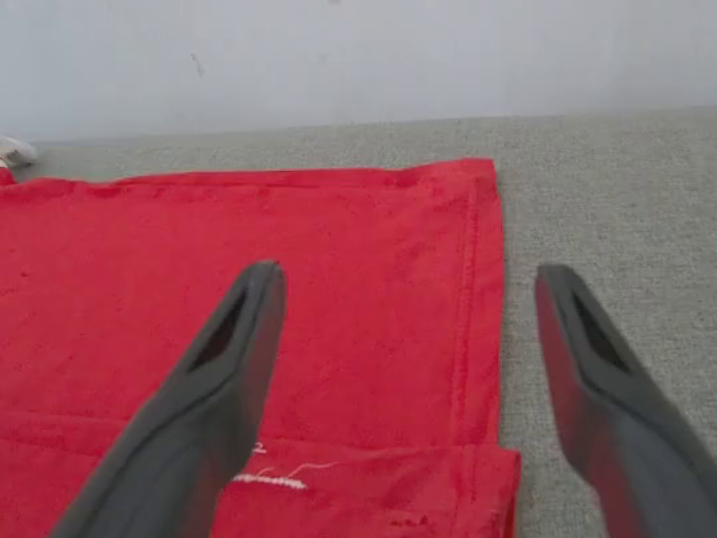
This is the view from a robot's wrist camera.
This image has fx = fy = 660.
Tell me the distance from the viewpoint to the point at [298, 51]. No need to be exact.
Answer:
528mm
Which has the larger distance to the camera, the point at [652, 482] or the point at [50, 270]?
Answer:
the point at [50, 270]
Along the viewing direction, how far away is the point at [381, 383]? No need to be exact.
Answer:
252mm
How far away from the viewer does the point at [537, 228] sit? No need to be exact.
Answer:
311mm
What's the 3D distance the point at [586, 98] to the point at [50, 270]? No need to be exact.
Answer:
407mm
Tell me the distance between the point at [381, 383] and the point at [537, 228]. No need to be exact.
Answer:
115mm
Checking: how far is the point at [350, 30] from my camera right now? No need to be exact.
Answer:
507mm
